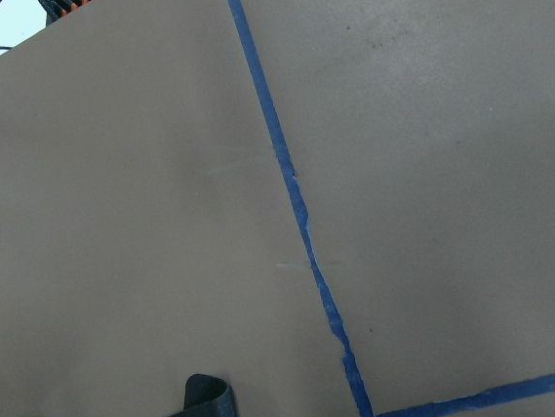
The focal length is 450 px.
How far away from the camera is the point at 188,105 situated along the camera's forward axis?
369 mm

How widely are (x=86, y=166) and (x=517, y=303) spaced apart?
0.352 m

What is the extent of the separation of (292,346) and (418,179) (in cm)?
14.8

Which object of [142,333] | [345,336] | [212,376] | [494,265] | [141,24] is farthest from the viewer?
[141,24]

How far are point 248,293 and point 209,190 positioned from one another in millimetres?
86

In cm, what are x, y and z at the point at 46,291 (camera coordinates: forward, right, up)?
(40.1, -20.4, -7.3)

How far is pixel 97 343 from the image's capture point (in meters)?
0.379

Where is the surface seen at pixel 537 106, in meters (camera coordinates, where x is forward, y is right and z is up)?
(0.286, 0.167, 0.065)

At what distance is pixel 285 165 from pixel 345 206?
0.055 meters

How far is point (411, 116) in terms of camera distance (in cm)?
31.2

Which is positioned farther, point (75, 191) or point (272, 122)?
point (75, 191)

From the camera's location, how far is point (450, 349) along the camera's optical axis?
292 millimetres

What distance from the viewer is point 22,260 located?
16.25 inches

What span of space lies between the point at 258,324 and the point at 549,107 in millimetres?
245

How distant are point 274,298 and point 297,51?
0.187 meters

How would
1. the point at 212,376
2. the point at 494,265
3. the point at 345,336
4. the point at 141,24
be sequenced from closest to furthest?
the point at 494,265
the point at 345,336
the point at 212,376
the point at 141,24

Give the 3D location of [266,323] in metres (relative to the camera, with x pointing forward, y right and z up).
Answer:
(0.333, -0.008, -0.084)

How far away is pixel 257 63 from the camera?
1.156 feet

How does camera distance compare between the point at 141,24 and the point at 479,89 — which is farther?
the point at 141,24

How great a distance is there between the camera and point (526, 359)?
0.910 ft

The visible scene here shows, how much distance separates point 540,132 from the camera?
0.285m

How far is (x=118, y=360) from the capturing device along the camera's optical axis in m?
0.371
